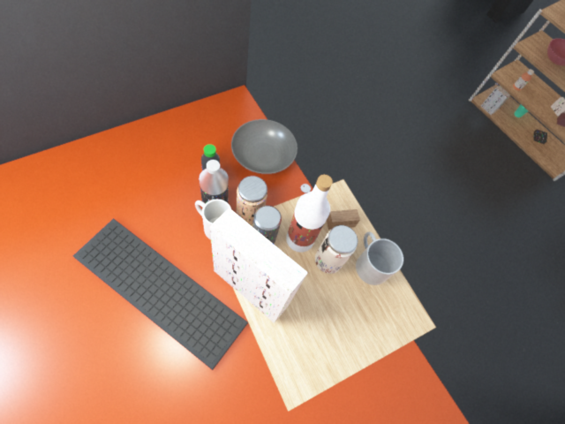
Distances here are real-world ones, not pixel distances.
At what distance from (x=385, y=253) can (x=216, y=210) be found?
45.5cm

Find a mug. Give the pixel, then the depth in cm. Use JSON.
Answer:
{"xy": [380, 259], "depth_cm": 104.8}

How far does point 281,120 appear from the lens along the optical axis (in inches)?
92.03

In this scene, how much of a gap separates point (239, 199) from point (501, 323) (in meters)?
1.657

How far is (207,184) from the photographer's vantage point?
0.921 meters

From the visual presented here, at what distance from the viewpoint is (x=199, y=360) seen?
2.902 ft

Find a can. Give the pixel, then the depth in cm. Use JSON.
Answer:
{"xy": [267, 222], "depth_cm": 92.4}

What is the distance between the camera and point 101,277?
3.038 feet

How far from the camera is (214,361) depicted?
0.875 meters

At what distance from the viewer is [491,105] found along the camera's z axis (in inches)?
99.23

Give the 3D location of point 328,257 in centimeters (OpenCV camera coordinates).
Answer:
(11.0, 10.8, 92.7)

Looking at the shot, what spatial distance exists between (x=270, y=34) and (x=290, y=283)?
2360mm

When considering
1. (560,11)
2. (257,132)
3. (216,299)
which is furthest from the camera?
(560,11)

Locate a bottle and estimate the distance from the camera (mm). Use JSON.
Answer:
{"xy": [310, 216], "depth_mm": 859}

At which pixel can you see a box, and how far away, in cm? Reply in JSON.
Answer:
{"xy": [254, 265], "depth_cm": 72.3}

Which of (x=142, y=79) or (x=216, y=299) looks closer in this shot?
(x=216, y=299)

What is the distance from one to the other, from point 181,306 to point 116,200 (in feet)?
1.114

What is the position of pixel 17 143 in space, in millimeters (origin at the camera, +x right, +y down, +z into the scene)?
(-691, -178, 1019)

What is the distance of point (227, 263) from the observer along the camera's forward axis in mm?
845

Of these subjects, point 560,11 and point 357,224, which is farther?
point 560,11

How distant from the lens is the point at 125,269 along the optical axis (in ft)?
3.078
